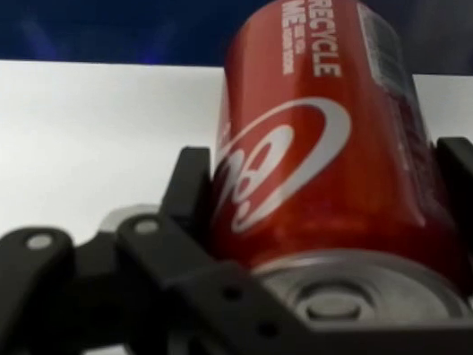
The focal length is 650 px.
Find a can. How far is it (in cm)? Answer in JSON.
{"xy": [332, 221], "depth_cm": 12.4}
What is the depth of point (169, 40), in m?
0.241
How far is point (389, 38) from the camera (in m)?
0.179
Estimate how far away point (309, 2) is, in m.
0.185
